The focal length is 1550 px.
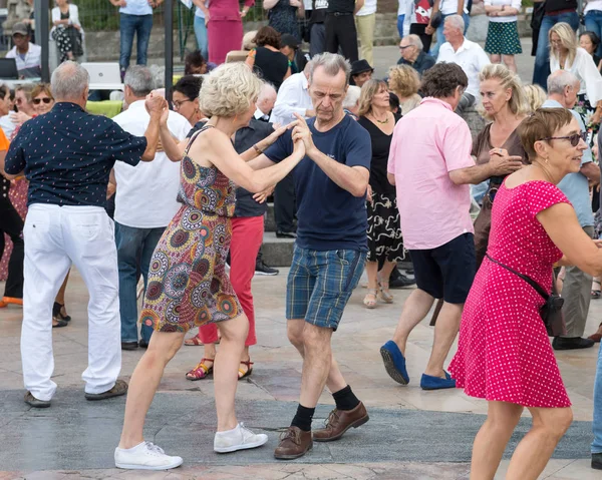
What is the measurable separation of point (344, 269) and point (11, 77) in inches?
481

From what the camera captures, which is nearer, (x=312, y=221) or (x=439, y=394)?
(x=312, y=221)

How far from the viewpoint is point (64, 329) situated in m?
11.9

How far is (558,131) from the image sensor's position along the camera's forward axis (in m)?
6.34

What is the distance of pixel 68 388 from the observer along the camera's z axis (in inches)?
374

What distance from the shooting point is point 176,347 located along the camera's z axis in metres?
7.48

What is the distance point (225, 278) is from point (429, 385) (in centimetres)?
221

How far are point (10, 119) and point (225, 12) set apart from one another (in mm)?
7739

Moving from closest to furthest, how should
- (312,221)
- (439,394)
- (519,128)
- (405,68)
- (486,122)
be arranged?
(519,128) < (312,221) < (439,394) < (405,68) < (486,122)

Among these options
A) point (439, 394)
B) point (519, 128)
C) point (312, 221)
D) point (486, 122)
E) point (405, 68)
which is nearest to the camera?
point (519, 128)

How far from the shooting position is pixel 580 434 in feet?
26.7

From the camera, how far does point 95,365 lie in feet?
29.7

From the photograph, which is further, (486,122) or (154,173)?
(486,122)

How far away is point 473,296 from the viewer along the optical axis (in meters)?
6.47

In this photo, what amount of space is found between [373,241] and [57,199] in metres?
5.41

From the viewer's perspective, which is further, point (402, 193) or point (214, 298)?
point (402, 193)

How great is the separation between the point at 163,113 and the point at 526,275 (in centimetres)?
295

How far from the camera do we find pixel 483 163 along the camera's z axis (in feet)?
31.3

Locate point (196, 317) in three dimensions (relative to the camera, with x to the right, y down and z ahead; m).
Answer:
(-0.51, 0.37, 7.48)

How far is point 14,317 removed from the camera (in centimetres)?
1252

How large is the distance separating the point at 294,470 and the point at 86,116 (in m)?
2.59

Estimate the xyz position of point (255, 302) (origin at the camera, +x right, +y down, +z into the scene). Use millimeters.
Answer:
(-394, 537, 13365)

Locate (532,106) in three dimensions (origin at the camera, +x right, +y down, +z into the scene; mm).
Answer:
(1726, -996, 11544)
